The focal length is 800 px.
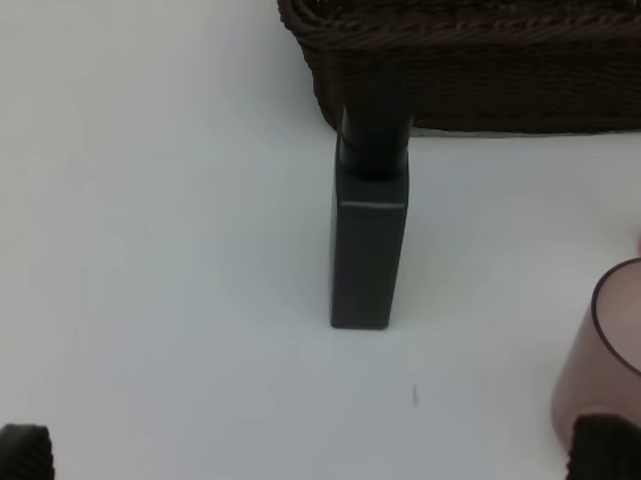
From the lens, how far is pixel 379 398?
0.42 meters

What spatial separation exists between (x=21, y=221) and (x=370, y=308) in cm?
22.9

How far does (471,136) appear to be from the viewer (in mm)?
553

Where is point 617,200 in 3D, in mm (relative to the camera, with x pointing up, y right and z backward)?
(25, 185, -516)

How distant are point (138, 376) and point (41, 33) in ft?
1.08

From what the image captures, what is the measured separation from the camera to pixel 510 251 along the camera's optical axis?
1.601 feet

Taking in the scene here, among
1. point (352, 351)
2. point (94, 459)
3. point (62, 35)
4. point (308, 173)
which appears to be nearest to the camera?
point (94, 459)

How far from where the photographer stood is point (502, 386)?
0.43m

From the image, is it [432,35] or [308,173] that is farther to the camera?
[308,173]

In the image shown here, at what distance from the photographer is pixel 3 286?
0.46 m

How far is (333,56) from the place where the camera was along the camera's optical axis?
0.48m

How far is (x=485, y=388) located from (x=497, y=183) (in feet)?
0.50

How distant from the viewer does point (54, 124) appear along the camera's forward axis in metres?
0.56

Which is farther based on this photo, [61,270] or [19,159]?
[19,159]

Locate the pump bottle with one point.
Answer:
(370,245)

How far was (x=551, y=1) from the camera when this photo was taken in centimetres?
63.9

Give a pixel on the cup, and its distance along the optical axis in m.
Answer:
(637, 349), 0.382 m

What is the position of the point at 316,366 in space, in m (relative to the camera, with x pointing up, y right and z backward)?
(-0.068, -0.002, -0.433)

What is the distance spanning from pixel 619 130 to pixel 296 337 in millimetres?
267
